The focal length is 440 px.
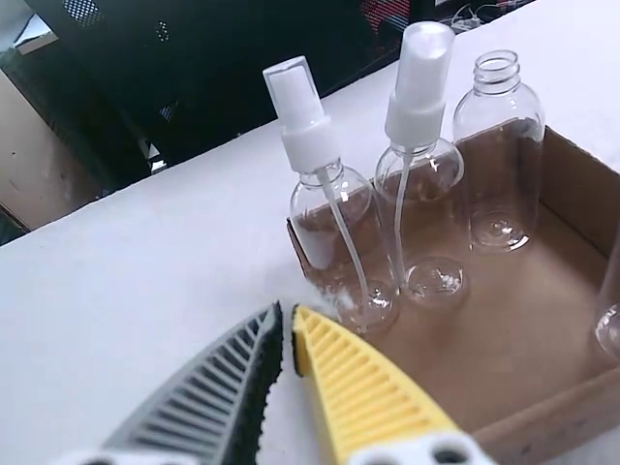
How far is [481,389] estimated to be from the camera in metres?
0.206

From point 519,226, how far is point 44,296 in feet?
1.172

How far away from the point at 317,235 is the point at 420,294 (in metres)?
0.087

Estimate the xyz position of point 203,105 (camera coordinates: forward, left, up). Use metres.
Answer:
(0.622, 0.152, 0.182)

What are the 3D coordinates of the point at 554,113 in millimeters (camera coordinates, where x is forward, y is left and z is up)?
(332, -185, 90)

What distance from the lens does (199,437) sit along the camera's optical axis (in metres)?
0.083

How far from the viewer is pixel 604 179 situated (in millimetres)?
216

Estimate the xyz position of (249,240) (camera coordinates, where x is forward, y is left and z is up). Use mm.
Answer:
(330, 46, -6)

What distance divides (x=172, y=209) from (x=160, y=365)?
16.3 cm

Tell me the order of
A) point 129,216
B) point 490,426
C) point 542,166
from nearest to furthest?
point 490,426 → point 542,166 → point 129,216

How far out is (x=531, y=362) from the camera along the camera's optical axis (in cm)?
20.8

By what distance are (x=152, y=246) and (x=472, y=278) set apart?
25.0cm

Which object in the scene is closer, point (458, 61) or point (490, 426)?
point (490, 426)

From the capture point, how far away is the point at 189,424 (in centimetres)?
8.5

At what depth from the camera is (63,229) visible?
1.395ft

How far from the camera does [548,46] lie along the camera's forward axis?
402 mm

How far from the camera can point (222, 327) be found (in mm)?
276

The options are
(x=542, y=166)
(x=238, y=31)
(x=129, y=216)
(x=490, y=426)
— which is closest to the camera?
(x=490, y=426)

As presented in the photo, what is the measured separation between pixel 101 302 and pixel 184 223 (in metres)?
0.089

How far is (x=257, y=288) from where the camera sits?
0.959ft

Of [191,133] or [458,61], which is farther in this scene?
[191,133]

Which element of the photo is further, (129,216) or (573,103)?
(129,216)

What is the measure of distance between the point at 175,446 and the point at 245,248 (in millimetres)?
247
